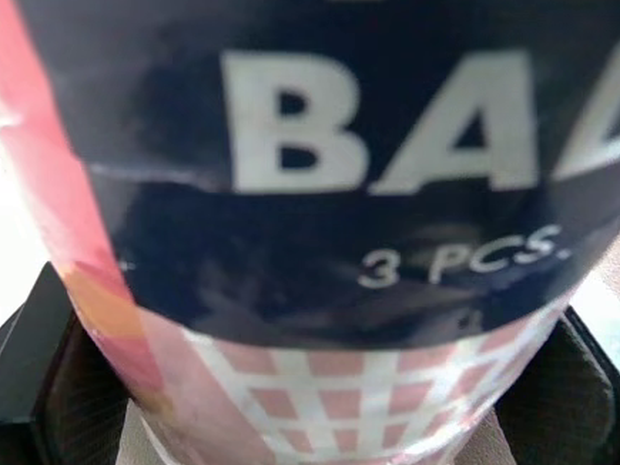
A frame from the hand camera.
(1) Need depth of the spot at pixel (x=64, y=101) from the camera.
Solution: 43 mm
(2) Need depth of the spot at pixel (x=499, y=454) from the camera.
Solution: 87 mm
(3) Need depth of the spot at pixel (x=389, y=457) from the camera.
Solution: 67 mm
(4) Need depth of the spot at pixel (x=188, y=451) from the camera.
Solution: 70 mm
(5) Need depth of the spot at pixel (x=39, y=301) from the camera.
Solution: 66 mm
